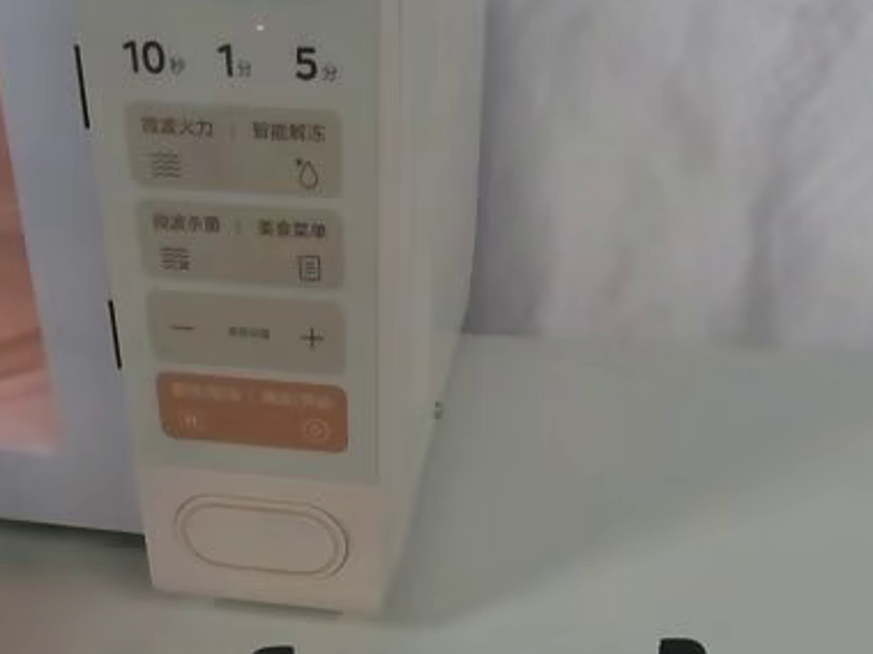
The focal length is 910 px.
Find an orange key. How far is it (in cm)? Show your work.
Pixel: (252, 417)
Endpoints: (160, 404), (348, 420)
Span in the image = sqrt((348 - 160)^2 + (420 - 404)^2) = 189 px
Actual span: about 5.8 cm
Depth = focal length * actual span / span in the image = 910 * 5.8 / 189 = 27.9 cm
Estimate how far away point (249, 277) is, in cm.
25.4
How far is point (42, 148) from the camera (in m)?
0.25
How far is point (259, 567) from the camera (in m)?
0.30
